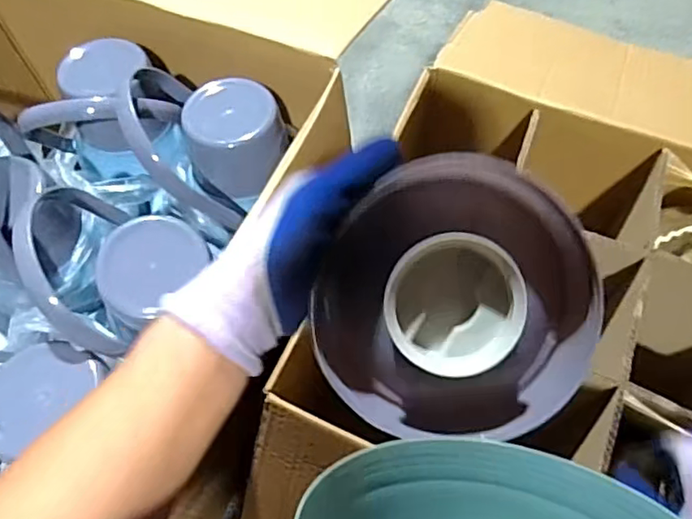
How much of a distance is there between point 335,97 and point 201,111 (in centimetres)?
13.4

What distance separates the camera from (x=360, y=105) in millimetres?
1128

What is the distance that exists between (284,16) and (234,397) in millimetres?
599

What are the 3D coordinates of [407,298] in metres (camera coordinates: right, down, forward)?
(0.035, 0.022, 0.338)

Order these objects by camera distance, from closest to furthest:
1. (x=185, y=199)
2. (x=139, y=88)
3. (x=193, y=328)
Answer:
(x=193, y=328), (x=185, y=199), (x=139, y=88)

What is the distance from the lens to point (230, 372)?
0.306 meters

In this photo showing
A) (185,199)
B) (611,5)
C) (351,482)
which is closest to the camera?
(351,482)

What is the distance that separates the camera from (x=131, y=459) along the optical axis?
0.891 feet

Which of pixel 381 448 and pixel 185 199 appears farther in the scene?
pixel 185 199

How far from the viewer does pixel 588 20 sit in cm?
127.7

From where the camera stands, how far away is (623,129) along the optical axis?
25.09 inches

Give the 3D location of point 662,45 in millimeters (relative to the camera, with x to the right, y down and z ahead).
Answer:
(662, -449, 1207)

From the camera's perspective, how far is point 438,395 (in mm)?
364

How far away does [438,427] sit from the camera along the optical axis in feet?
1.193

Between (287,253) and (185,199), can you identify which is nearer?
(287,253)

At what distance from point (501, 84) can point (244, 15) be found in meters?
0.346

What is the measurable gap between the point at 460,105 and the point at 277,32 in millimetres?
257

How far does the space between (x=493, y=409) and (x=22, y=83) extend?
75.3 centimetres

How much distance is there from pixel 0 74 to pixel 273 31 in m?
0.360

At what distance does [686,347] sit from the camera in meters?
0.703

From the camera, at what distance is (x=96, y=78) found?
597 mm

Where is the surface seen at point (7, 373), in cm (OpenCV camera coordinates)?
(-26.3, 8.8, 46.5)
